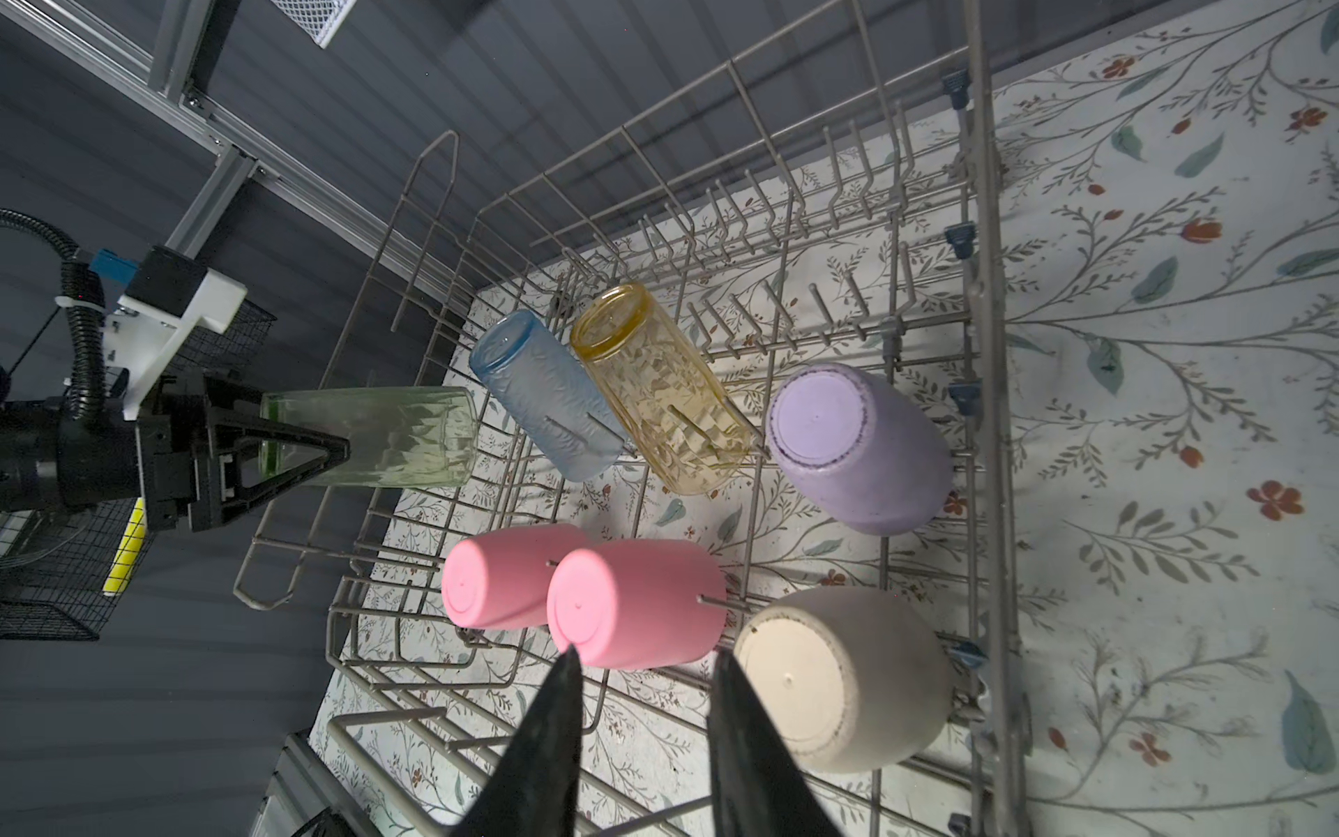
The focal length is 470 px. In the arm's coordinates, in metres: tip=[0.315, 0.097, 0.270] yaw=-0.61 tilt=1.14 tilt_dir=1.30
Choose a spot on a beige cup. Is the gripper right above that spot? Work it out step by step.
Beige cup: pixel (844, 660)
Where the gripper would land: (830, 703)
Error right in the image ≈ 0.007 m
Error up in the image ≈ 0.012 m
Image right, in the arm's axes = (cos(yaw), sin(yaw)) = (cos(-0.61), sin(-0.61)) = (0.820, -0.573)
Image up, in the arm's axes = (-sin(yaw), cos(yaw)) = (0.573, 0.820)
Move = error right * image right + error up * image up = 0.007 * (0.820, -0.573) + 0.012 * (0.573, 0.820) = (0.013, 0.006) m
New position = tip + move = (0.315, 0.097) + (0.013, 0.006) = (0.328, 0.103) m
Distance to move = sqrt(0.013^2 + 0.006^2) = 0.014 m
Lined up (within 0.02 m)? 0.014 < 0.02, so yes
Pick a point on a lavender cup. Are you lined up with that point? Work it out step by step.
Lavender cup: pixel (858, 446)
Where the gripper would land: (830, 703)
Error right in the image ≈ 0.030 m
Error up in the image ≈ 0.089 m
Image right, in the arm's axes = (cos(yaw), sin(yaw)) = (cos(-0.61), sin(-0.61)) = (0.820, -0.573)
Image up, in the arm's axes = (-sin(yaw), cos(yaw)) = (0.573, 0.820)
Move = error right * image right + error up * image up = 0.030 * (0.820, -0.573) + 0.089 * (0.573, 0.820) = (0.076, 0.056) m
New position = tip + move = (0.315, 0.097) + (0.076, 0.056) = (0.391, 0.153) m
Distance to move = sqrt(0.076^2 + 0.056^2) = 0.094 m
Lined up (within 0.02 m)? 0.094 >= 0.02, so no
